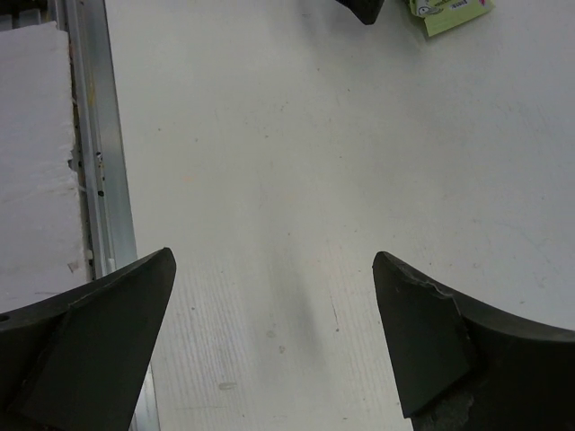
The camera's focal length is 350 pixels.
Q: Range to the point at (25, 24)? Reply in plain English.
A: 36.9 cm or so.
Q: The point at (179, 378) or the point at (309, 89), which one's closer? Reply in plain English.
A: Closer: the point at (179, 378)
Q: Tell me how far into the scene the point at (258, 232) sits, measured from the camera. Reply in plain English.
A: Somewhere near 31.1 cm.
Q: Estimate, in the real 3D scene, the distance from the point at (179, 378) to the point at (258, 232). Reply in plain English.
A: I'd say 13.6 cm.
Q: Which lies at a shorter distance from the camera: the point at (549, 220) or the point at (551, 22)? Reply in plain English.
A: Going with the point at (549, 220).
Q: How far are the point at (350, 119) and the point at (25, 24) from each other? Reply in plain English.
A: Somewhere around 35.7 cm.
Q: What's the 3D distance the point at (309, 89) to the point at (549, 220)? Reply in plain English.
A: Close to 25.1 cm.
